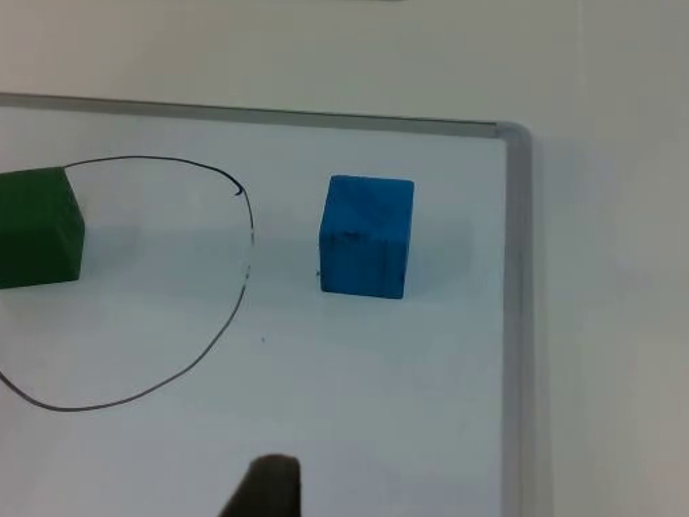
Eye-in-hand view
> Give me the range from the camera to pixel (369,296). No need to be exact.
Pixel (369,296) is at a depth of 48 cm.
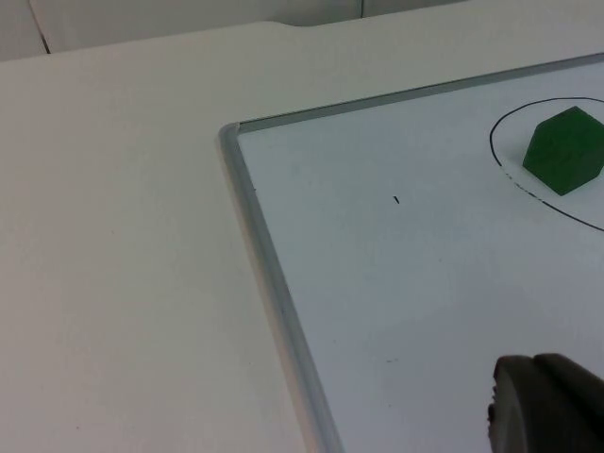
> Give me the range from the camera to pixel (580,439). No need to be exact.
Pixel (580,439) is at a depth of 8 cm.
